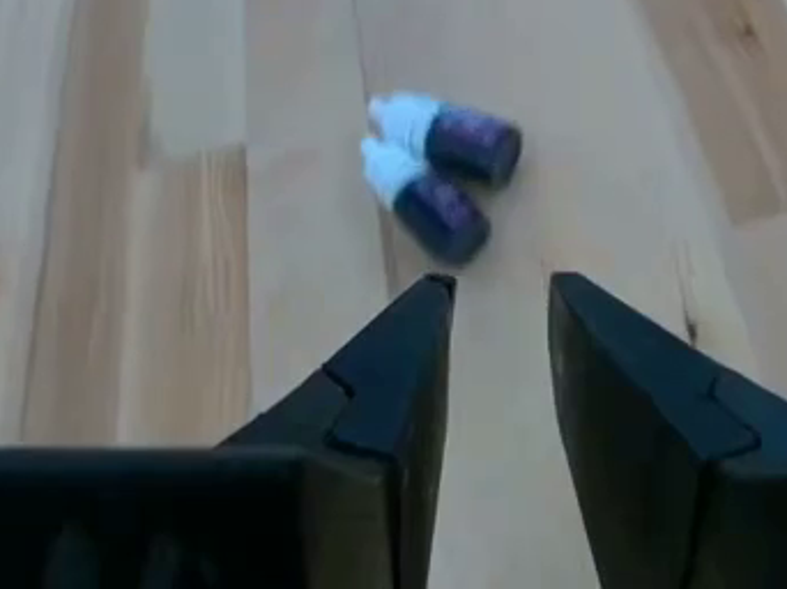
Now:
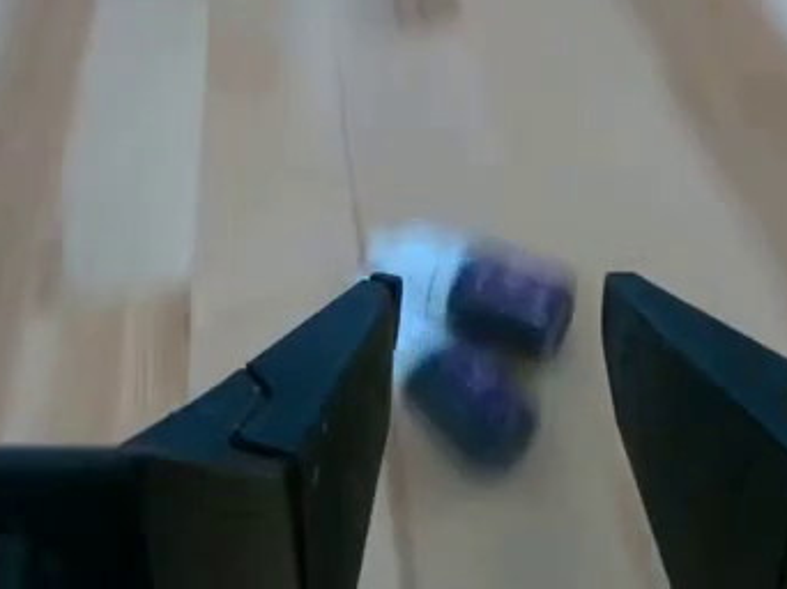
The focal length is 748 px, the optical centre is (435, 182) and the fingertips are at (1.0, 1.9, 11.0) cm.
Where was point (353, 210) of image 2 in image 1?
[362, 78]
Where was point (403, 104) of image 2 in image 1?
out of view
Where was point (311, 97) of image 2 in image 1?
out of view
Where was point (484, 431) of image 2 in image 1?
[445, 238]
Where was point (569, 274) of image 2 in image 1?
[516, 126]
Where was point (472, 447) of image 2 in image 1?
[438, 249]
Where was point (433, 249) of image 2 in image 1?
[414, 109]
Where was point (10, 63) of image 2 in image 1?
out of view
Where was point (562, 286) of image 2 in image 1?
[510, 134]
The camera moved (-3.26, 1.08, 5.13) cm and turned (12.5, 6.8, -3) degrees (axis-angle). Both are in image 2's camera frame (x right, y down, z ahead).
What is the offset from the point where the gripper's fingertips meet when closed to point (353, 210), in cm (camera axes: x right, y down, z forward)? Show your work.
Match in image 1: (362, 78)
Lens distortion: small
Corrected for the turn = (362, 78) rotated by (-12.5, -6.8, 3) degrees = (273, 236)
Disparity in x = 273 − 353 = -80 px
Pixels from centre = 273 − 435 = -162 px
Depth = (focal length × move right − pixels from centre × move ahead) / disparity = (748 × (-3.26) − (-162) × 5.13) / (-80) = (-2438.48 − (-831.06)) / (-80) = -1607.42 / (-80) = 20.1 cm
Right of the camera = (x − centre x) × depth / focal length = (353 − 435) × 20.1 / 748 = -2.2 cm
Down from the camera = (y − centre y) × depth / focal length = (210 − 182) × 20.1 / 748 = 0.8 cm
Offset = (right, down, depth) − fingertips = (-2.2, 0.8, 20.1) − (1.0, 1.9, 11.0) = (-3.2, -1.1, 9.1) cm
Between the fingers? no
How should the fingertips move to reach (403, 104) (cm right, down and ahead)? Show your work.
Match in image 1: out of view, so can't triangulate
Depth by eye ≈ 22.3 cm
Right of the camera = (x − centre x) × depth / focal length = (403 − 435) × 22.3 / 748 = -1.0 cm
Down from the camera = (y − centre y) × depth / focal length = (104 − 182) × 22.3 / 748 = -2.3 cm
Offset = (right, down, depth) − fingertips = (-1.0, -2.3, 22.3) − (1.0, 1.9, 11.0) = (-2.0, -4.2, 11.3) cm
Between the fingers? no
